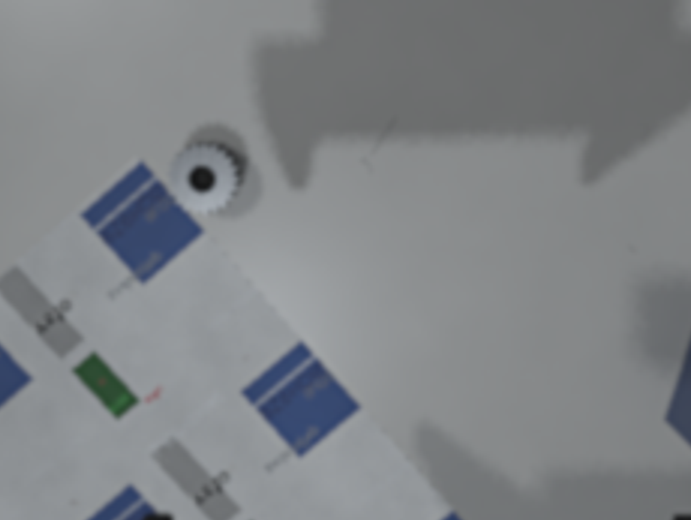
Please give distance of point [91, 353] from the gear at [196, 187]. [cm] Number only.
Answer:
7.6
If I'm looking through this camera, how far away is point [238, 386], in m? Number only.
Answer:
0.327
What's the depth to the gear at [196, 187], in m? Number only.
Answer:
0.300
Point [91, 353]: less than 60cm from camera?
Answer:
yep
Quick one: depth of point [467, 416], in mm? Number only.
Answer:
330
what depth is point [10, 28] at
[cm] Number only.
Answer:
30.1
